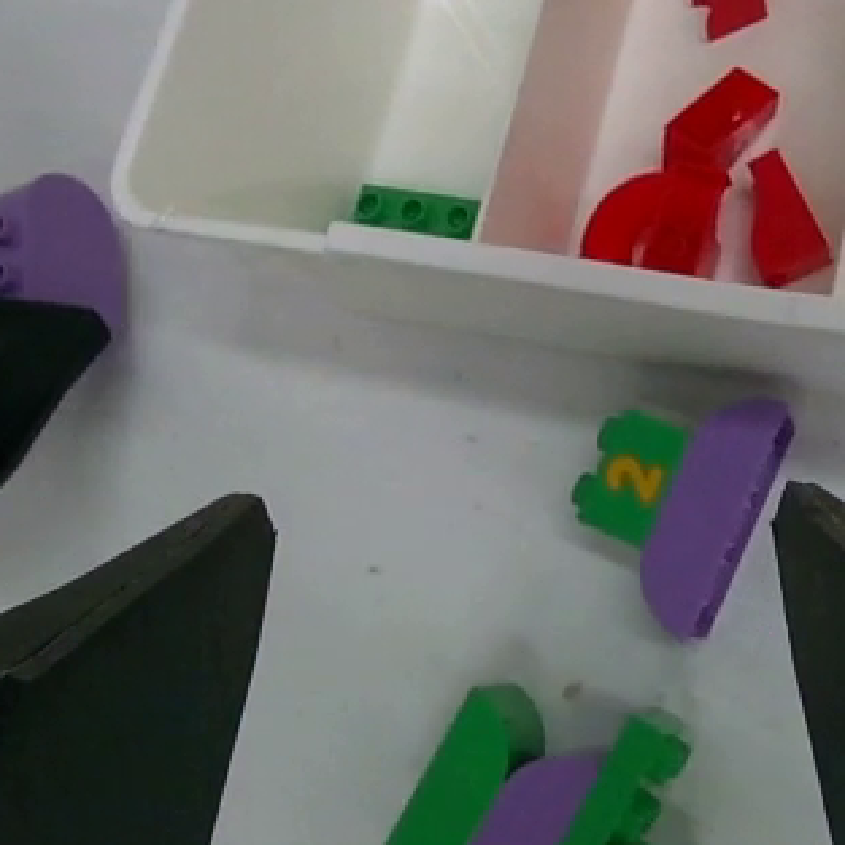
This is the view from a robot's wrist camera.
Query: need width of the curved purple brick at (711,503)
I need it in cm.
Result: 2.2 centimeters
Query: which one is more distant the curved purple brick at (711,503) or the small green brick at (411,206)
Result: the small green brick
Query: Please tell me how long the curved purple brick at (711,503) is. I need it in cm.
Result: 6.0 centimeters
Query: Give me the direct distance from the small green brick at (411,206) to the curved purple brick at (711,503). I need it in cm.
Result: 13.3 centimeters
